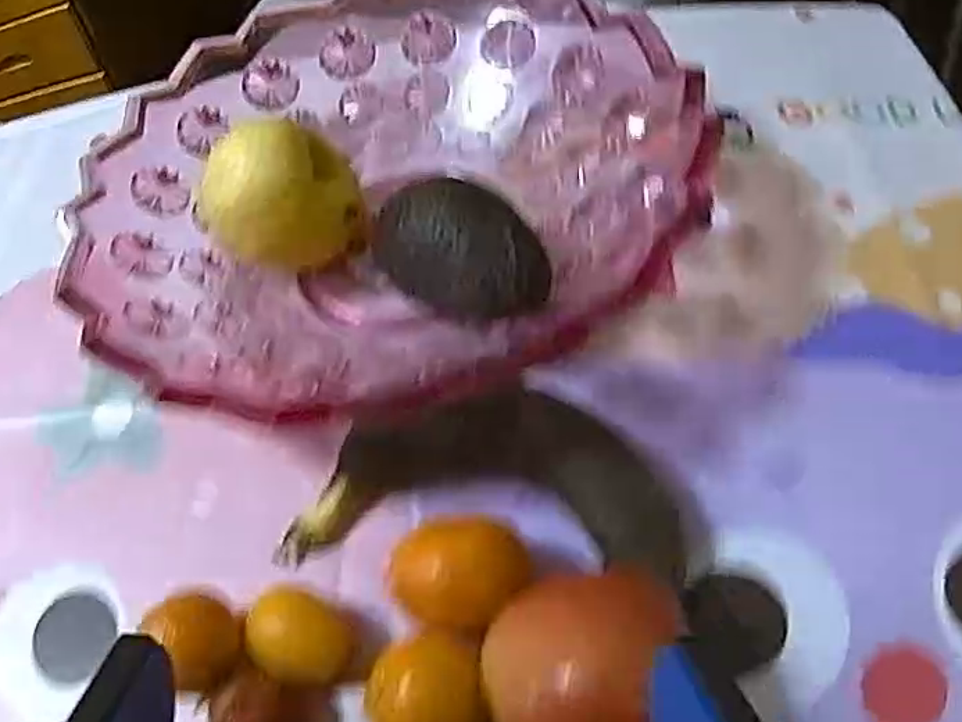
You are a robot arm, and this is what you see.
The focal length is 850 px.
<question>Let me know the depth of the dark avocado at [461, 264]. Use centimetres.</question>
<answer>Approx. 30.8 cm.</answer>
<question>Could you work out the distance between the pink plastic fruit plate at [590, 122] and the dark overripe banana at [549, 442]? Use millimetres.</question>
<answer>Approx. 164 mm.</answer>
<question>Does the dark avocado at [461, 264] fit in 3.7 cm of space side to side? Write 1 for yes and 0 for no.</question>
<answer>0</answer>
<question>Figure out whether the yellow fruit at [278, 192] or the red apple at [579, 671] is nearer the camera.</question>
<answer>The red apple.</answer>
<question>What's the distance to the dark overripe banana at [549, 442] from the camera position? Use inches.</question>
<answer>Approx. 11.4 in.</answer>
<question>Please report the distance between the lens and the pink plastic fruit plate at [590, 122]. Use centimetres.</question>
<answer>Approx. 36.3 cm.</answer>
